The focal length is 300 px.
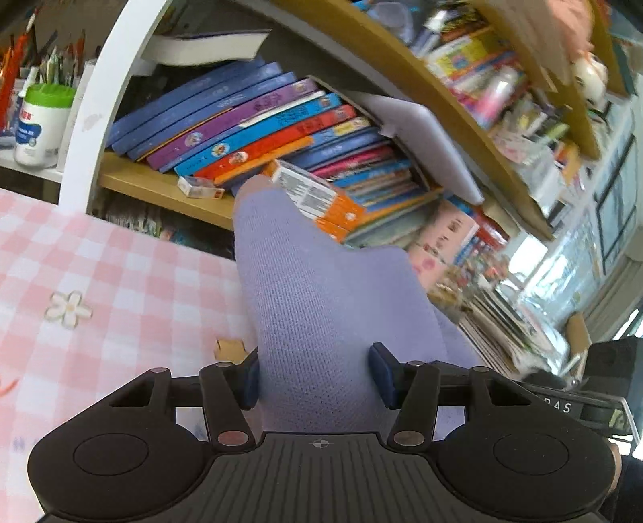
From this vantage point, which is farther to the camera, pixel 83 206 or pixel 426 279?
pixel 426 279

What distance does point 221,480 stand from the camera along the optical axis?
4.6 cm

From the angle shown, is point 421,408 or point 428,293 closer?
point 421,408

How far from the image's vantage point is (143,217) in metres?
0.325

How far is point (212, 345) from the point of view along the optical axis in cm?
22.7

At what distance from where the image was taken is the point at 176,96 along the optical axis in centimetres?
28.4

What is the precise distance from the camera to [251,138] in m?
0.348

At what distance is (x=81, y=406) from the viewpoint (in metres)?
0.120

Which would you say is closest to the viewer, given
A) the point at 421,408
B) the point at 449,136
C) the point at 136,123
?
the point at 421,408

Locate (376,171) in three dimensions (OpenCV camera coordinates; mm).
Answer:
(83, -162, 435)

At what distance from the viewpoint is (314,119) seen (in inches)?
14.35

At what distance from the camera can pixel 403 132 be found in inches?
14.42

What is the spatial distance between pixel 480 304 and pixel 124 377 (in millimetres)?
648

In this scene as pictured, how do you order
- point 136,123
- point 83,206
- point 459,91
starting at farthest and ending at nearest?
1. point 459,91
2. point 136,123
3. point 83,206

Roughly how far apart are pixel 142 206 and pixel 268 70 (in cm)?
23.5

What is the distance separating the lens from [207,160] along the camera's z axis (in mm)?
344

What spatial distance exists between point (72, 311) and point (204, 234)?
23.0 cm

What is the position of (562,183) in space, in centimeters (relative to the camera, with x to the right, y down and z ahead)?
(53.6, -21.0, 48.5)

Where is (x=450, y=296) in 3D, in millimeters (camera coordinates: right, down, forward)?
(282, 41, 619)

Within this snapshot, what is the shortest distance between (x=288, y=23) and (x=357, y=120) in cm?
17.8

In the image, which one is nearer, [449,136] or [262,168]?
[262,168]

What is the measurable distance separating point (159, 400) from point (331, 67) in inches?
18.50

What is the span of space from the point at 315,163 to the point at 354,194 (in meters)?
0.083
